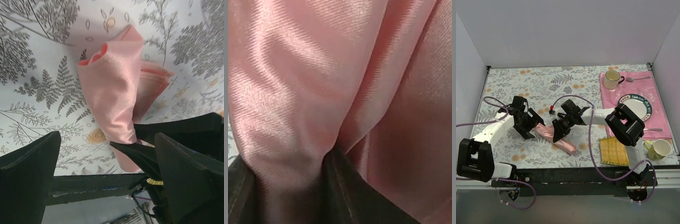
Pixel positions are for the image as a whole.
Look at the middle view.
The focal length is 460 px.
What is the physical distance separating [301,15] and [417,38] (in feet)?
0.105

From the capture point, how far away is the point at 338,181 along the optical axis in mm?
109

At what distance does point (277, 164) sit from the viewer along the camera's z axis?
0.383 feet

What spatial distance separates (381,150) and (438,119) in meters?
0.022

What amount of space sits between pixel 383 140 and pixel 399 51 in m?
0.029

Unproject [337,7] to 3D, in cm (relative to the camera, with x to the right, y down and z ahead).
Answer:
(-0.1, -2.5, 10.7)

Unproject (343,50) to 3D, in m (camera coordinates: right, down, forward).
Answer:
(0.001, -0.015, 0.112)

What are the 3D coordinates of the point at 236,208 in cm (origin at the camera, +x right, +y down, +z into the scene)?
(-2.1, 1.9, 9.1)

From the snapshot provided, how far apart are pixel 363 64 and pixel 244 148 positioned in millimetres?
37

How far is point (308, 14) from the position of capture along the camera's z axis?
10.8 centimetres

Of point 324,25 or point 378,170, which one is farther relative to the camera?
point 378,170

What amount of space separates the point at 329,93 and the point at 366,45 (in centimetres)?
1.5

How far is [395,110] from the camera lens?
0.131 metres

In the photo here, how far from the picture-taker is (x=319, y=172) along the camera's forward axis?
12.4 centimetres

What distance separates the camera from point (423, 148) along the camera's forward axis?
12.8 centimetres

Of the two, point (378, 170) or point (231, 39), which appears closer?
point (231, 39)

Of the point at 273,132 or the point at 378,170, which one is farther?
the point at 378,170

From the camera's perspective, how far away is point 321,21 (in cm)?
10.9

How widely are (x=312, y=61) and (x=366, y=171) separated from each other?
0.046 meters

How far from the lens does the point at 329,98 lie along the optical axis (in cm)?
11.6

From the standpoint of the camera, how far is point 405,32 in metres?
0.117
